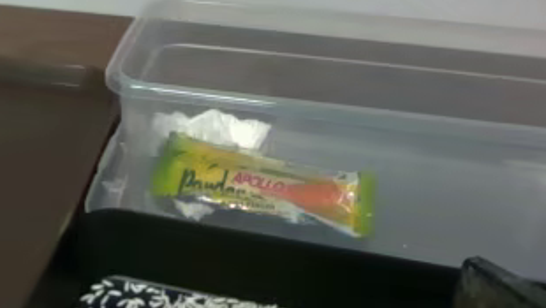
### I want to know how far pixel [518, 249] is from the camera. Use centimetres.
About 37.4 cm

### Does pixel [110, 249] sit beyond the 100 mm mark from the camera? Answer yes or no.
Yes

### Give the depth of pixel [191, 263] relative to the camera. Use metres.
About 0.302 m

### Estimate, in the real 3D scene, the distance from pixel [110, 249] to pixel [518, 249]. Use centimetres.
About 23.9 cm

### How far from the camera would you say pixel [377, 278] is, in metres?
About 0.296 m

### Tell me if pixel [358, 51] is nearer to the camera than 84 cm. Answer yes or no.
Yes

